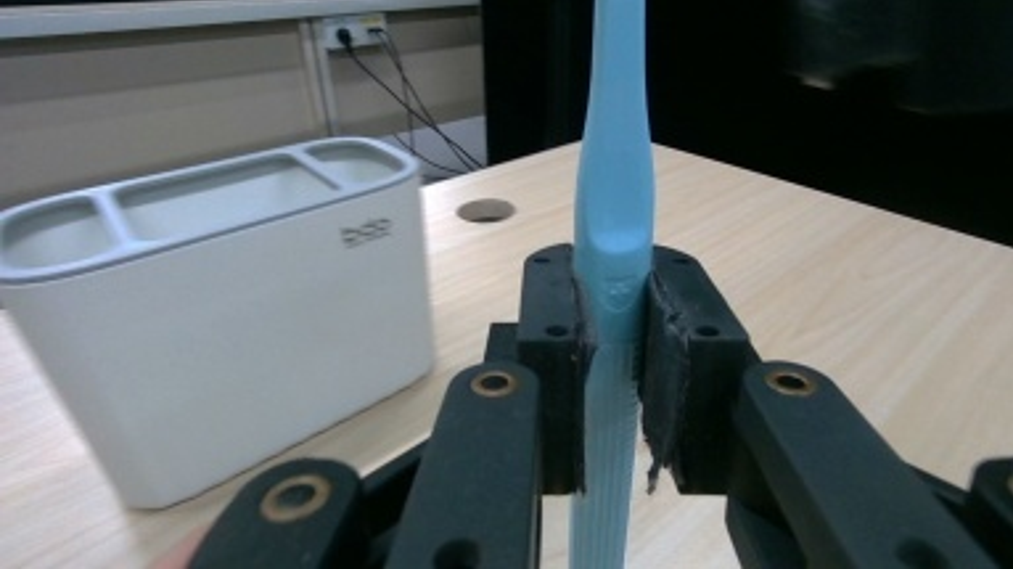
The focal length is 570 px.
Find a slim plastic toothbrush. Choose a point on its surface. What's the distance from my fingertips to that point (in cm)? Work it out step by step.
Where the fingertips would meet: at (613, 284), depth ≈ 11.2 cm
Slim plastic toothbrush: at (617, 165), depth ≈ 8.5 cm
Ahead = object depth - fingertip depth = 8.5 - 11.2 = -2.7 cm
Right of the fingertips ≈ -0.2 cm
Down from the fingertips ≈ -1.9 cm
Total distance = √(ahead² + right² + down²) = √((-2.7)² + (-0.2)² + (-1.9)²) = 3.3 cm
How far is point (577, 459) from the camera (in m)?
0.08
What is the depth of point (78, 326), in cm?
17.7
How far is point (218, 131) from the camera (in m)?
1.39
